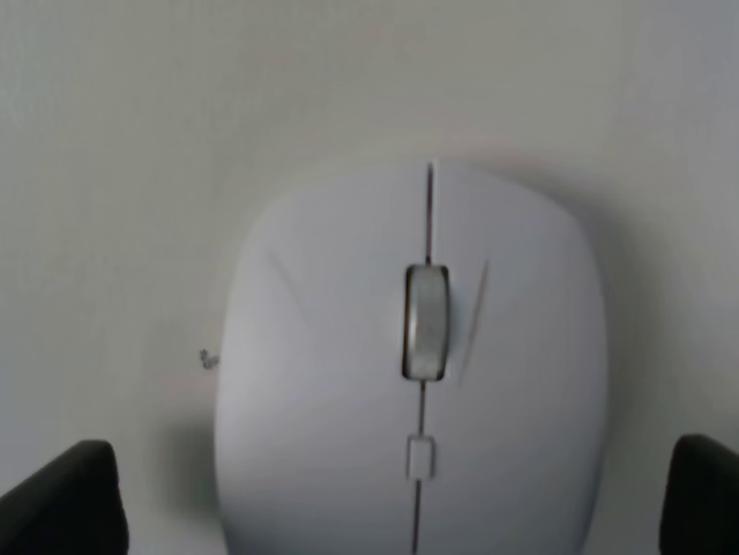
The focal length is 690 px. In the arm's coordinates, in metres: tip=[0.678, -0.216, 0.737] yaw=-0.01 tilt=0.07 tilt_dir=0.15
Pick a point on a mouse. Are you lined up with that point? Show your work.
Mouse: pixel (411, 405)
Where the gripper would land: (394, 461)
Error right in the image ≈ 0.002 m
Error up in the image ≈ 0.014 m
Image right, in the arm's axes = (cos(yaw), sin(yaw)) = (cos(-0.01), sin(-0.01)) = (1.000, -0.010)
Image up, in the arm's axes = (-sin(yaw), cos(yaw)) = (0.010, 1.000)
Move = error right · image right + error up · image up = 0.002 · (1.000, -0.010) + 0.014 · (0.010, 1.000) = (0.002, 0.014) m
Target = tip + move = (0.678, -0.216) + (0.002, 0.014) = (0.680, -0.202) m
Length of the move = √(0.002² + 0.014²) = 0.014 m
Lined up (within 0.02 m)? 0.014 < 0.02, so yes
